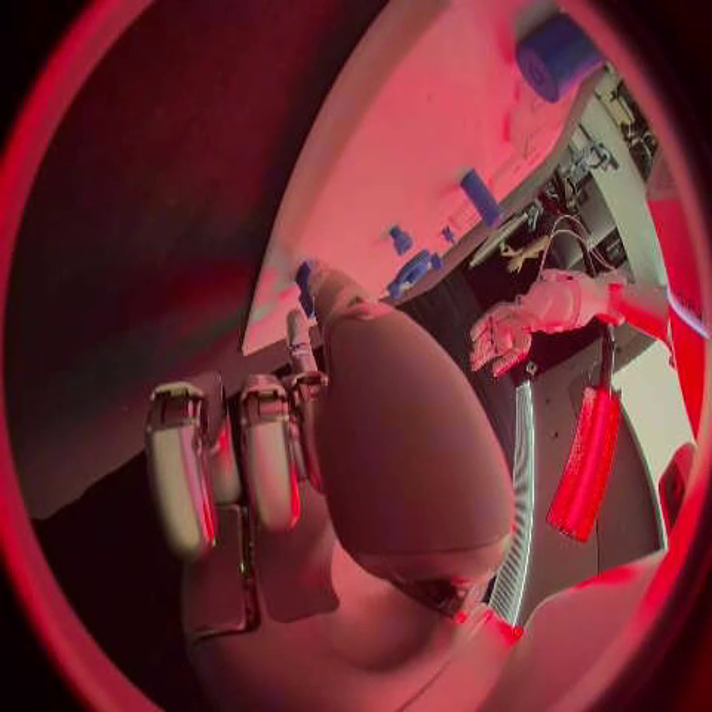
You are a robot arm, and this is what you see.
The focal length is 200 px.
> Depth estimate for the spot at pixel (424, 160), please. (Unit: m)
0.080 meters.
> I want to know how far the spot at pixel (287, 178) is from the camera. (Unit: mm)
70 millimeters.
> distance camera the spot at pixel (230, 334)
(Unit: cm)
14.0 centimeters.
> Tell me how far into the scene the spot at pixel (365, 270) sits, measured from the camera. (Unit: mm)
185 millimeters.
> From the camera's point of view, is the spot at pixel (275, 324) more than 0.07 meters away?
Yes.
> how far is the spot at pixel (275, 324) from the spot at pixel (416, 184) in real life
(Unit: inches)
5.4 inches.
